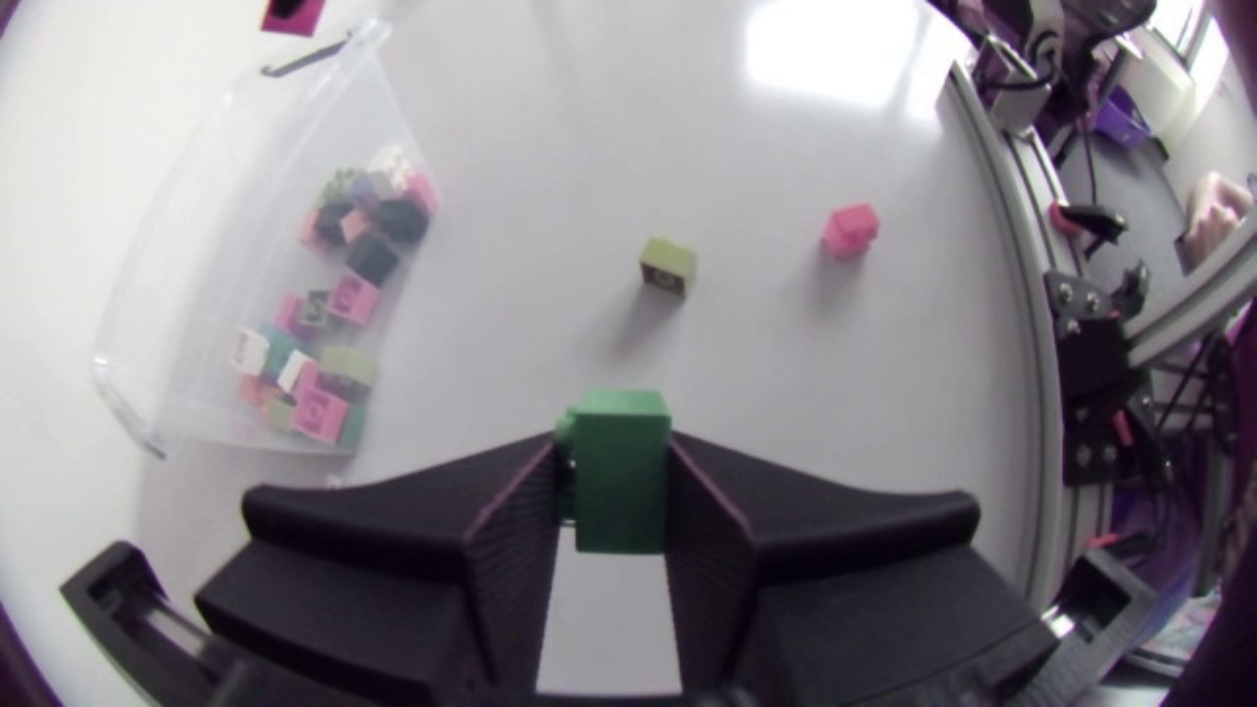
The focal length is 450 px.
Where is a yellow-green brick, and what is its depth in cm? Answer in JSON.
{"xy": [668, 266], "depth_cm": 26.3}
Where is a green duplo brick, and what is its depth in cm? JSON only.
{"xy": [613, 482], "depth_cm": 8.5}
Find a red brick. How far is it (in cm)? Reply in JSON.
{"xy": [847, 232], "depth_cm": 25.5}
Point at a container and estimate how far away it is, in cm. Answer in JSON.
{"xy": [260, 226], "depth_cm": 15.7}
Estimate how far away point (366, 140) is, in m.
0.24
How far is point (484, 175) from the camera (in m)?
0.36
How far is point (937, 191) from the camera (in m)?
0.29
